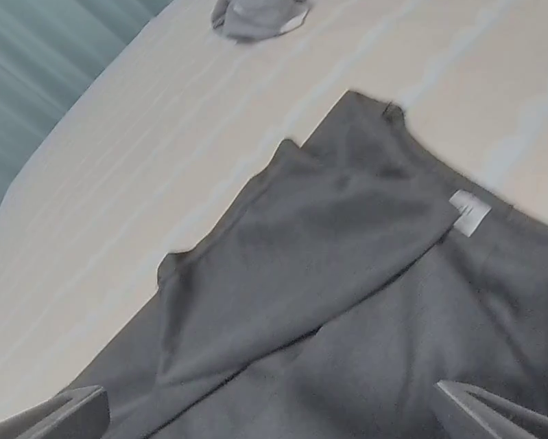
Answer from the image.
- the spot at x=240, y=18 camera depth (inches): 14.7
- camera depth of the spot at x=437, y=77 (inches): 8.0
- the spot at x=374, y=317-to-spot at x=263, y=203 depth gap (inches): 2.9
- camera range to the spot at x=384, y=184 (inches): 6.3
- proximity winner the spot at x=242, y=231 vs the spot at x=68, y=153: spot at x=242, y=231
- estimated 3D distance, the spot at x=240, y=18 to the spot at x=68, y=153 (inches): 22.2
